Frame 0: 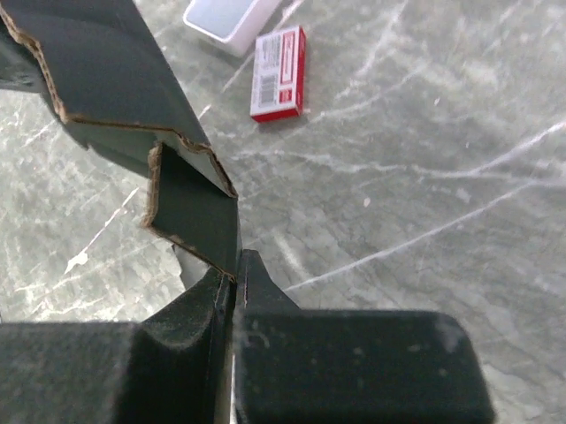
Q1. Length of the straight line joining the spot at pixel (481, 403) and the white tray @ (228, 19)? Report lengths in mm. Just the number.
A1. 334

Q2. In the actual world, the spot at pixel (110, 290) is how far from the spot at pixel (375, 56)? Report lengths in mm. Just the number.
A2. 283

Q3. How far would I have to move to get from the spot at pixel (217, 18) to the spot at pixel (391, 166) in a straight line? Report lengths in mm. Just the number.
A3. 194

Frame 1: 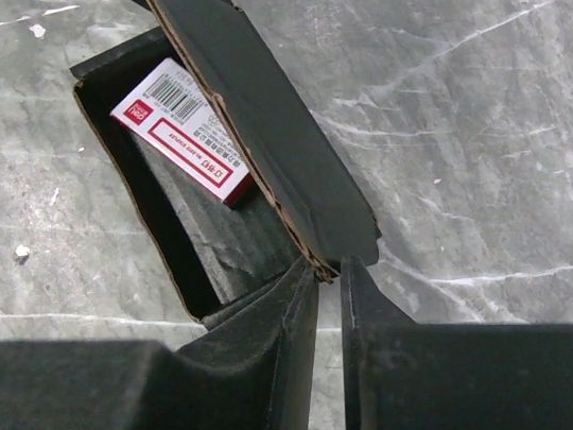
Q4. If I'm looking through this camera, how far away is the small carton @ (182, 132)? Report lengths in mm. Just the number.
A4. 217

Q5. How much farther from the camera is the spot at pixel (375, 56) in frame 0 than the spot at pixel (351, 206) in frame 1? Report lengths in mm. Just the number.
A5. 65

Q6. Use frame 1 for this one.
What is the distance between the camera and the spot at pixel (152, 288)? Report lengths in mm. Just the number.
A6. 222

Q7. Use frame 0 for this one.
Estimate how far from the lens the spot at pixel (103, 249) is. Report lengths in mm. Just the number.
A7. 341

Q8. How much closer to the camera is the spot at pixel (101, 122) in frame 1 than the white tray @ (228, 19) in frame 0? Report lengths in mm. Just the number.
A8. 83

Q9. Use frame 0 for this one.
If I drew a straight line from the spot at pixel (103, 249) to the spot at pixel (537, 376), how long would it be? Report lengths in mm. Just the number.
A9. 327

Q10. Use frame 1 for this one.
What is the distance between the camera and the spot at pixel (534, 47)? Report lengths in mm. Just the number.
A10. 243

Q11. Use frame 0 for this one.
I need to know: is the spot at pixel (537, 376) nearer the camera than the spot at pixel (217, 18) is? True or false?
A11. true

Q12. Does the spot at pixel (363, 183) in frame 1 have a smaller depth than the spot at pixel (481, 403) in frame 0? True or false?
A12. false

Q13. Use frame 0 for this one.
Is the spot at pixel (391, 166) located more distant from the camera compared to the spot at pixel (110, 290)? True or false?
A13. false

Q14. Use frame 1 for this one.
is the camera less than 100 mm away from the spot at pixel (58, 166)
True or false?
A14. false

